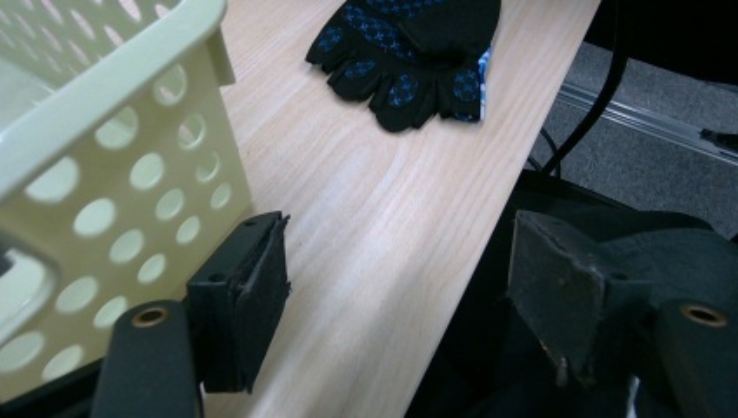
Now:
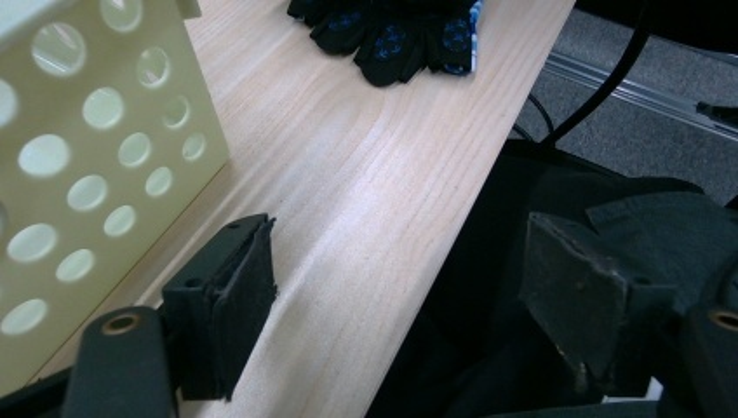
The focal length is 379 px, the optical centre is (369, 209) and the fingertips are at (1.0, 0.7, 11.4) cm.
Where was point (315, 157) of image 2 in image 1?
[333, 201]
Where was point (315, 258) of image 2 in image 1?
[334, 301]
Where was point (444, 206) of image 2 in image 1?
[457, 250]
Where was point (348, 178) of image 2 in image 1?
[364, 223]
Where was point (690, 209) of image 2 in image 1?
[699, 246]
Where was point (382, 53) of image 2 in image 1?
[395, 100]
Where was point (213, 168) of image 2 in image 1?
[236, 213]
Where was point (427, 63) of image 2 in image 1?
[438, 110]
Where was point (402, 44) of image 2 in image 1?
[415, 92]
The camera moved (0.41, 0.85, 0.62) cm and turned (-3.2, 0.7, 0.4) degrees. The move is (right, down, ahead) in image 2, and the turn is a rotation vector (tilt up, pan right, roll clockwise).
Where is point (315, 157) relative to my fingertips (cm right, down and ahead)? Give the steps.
Match in image 1: (333, 201)
Lens distortion: small
Without the rotation = (333, 201) rotated by (3.2, -0.7, -0.4) degrees = (328, 180)
Disparity in y = 180 − 157 = 23 px
Pixels from centre = 180 − 209 = -29 px
Depth = (focal length × move down − pixels from centre × move ahead) / disparity = (379 × 0.85 − (-29) × 0.62) / 23 = (322.15 − (-17.98)) / 23 = 340.13 / 23 = 14.8 cm
Right of the camera = (x − centre x) × depth / focal length = (315 − 369) × 14.8 / 379 = -2.1 cm
Down from the camera = (y − centre y) × depth / focal length = (157 − 209) × 14.8 / 379 = -2.0 cm
Offset = (right, down, depth) − fingertips = (-2.1, -2.0, 14.8) − (1.0, 0.7, 11.4) = (-3.1, -2.7, 3.4) cm
Between the fingers? no
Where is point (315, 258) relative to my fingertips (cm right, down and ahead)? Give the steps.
Match in image 1: (334, 301)
Lens distortion: small
Without the rotation = (334, 301) rotated by (3.2, -0.7, -0.4) degrees = (330, 279)
Disparity in y = 279 − 258 = 21 px
Pixels from centre = 279 − 209 = 70 px
Depth = (focal length × move down − pixels from centre × move ahead) / disparity = (379 × 0.85 − 70 × 0.62) / 21 = (322.15 − 43.4) / 21 = 278.75 / 21 = 13.3 cm
Right of the camera = (x − centre x) × depth / focal length = (315 − 369) × 13.3 / 379 = -1.9 cm
Down from the camera = (y − centre y) × depth / focal length = (258 − 209) × 13.3 / 379 = 1.7 cm
Offset = (right, down, depth) − fingertips = (-1.9, 1.7, 13.3) − (1.0, 0.7, 11.4) = (-2.9, 1.0, 1.9) cm
Between the fingers? no
